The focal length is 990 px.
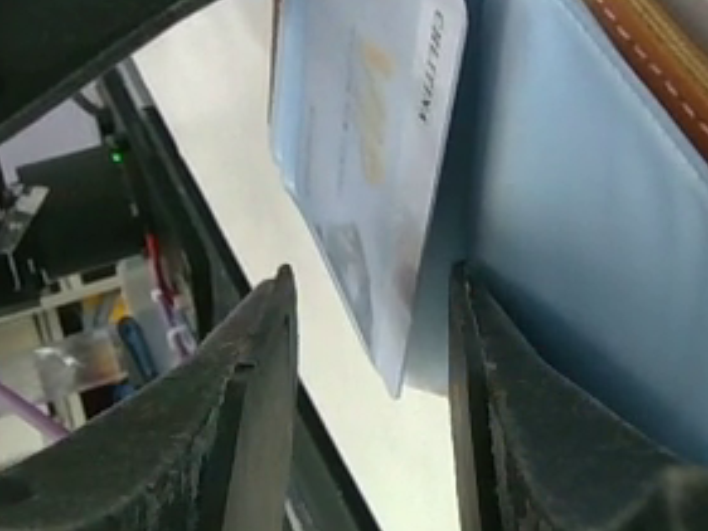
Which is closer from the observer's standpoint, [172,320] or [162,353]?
[172,320]

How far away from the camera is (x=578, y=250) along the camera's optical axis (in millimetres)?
112

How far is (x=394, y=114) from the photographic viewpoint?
0.454ft

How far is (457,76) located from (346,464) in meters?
0.201

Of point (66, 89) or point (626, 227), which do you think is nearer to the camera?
point (626, 227)

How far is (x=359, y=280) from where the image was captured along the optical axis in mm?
166

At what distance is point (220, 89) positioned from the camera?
0.318 m

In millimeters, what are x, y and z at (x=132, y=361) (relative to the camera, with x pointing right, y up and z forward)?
(-188, -80, 869)

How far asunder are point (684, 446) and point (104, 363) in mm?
953

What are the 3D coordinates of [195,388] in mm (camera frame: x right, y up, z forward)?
(-16, -12, 103)

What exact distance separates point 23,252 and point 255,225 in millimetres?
213

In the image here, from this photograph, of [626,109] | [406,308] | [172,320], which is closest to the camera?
[626,109]

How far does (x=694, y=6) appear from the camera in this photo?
0.095 metres

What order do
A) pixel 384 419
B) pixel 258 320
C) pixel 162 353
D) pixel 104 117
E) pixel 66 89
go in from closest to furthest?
pixel 258 320
pixel 66 89
pixel 384 419
pixel 104 117
pixel 162 353

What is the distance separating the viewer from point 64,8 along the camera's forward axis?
16.9 centimetres

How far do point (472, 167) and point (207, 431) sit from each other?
5.6cm

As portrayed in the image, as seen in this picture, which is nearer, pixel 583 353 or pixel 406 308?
pixel 583 353

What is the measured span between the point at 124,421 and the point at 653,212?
0.179 feet

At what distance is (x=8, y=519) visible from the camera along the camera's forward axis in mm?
68

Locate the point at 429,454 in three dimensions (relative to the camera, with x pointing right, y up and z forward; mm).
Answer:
(17, -42, 226)

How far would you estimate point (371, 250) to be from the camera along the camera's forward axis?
157mm

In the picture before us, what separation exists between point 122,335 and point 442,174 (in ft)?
2.606

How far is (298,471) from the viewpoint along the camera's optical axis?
1.295 feet
